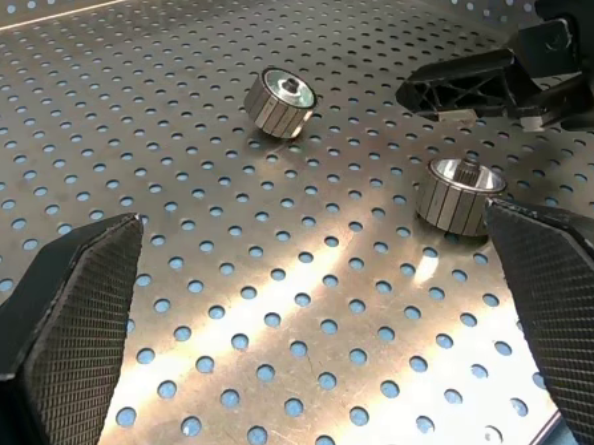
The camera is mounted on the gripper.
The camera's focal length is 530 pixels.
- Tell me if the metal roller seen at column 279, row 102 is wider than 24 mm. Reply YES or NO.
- YES.
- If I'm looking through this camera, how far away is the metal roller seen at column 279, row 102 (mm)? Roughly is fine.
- 293 mm.
